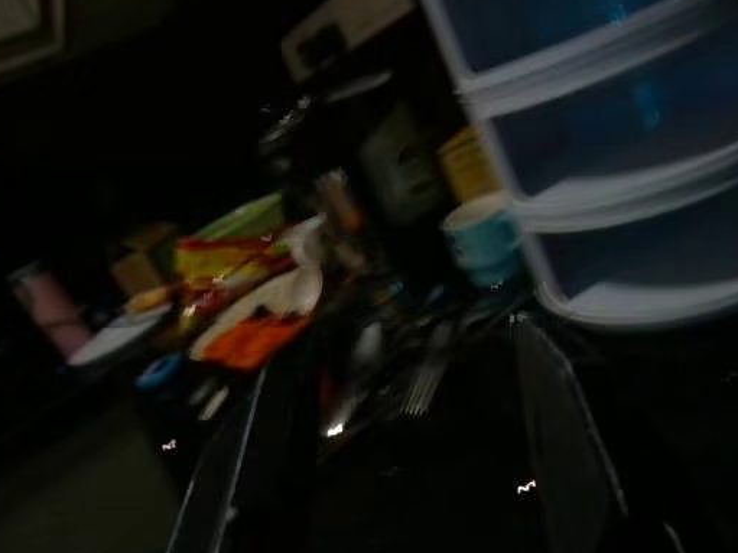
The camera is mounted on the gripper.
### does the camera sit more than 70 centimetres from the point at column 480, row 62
no

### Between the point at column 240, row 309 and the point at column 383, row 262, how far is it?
32.6 centimetres

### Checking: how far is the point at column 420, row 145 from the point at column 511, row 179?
25.6 centimetres

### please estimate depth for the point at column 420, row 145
70.6 centimetres

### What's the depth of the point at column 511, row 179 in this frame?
47.0 centimetres

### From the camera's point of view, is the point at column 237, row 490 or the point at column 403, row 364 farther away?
the point at column 403, row 364

